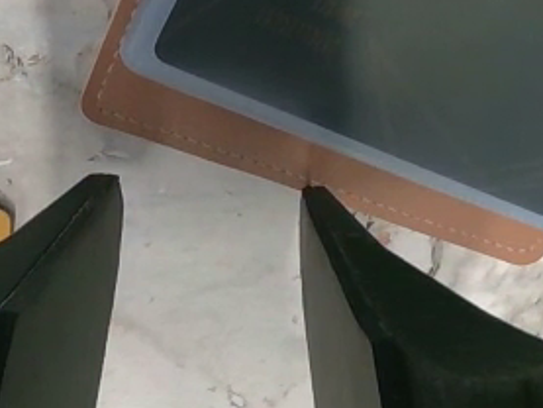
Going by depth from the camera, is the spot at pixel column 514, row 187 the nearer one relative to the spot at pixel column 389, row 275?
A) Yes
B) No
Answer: B)
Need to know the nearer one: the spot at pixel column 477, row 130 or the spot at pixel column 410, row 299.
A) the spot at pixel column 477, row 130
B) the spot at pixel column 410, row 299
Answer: B)
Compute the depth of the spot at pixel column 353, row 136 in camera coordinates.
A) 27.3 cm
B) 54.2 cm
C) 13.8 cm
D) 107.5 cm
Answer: C)
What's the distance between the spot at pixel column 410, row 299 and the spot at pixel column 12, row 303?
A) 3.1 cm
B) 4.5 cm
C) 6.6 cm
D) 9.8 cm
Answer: B)
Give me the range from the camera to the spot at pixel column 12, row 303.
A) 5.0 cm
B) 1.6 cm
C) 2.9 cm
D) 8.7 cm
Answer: D)
